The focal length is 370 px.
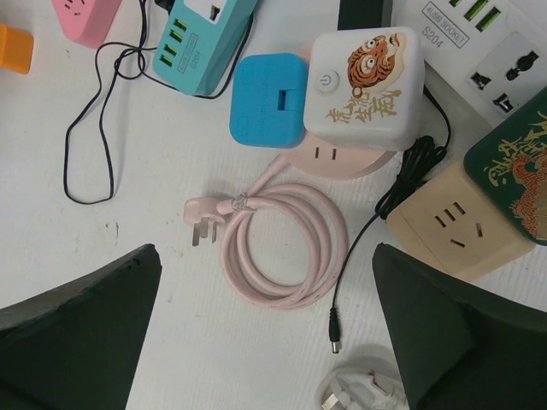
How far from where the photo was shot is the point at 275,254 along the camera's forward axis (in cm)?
31.3

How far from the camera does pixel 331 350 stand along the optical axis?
29.5 cm

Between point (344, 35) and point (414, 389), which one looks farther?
point (344, 35)

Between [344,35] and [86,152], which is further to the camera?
[86,152]

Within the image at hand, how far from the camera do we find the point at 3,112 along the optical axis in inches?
18.70

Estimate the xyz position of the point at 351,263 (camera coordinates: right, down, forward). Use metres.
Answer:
(0.060, 0.045, 0.286)

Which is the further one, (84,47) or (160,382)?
(84,47)

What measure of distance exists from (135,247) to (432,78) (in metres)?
0.314

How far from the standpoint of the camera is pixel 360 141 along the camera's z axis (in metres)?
0.207

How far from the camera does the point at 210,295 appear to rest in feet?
1.129

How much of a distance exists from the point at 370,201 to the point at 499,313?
0.666ft

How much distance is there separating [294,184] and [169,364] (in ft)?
0.744

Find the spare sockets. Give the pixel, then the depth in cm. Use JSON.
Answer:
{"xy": [365, 90], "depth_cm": 19.0}

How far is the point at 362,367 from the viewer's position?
11.20 inches

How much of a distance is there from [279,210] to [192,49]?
14.8cm

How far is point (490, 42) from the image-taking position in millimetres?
207

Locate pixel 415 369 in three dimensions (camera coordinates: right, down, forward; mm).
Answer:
(42, 49, 109)

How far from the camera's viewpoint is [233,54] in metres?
0.320
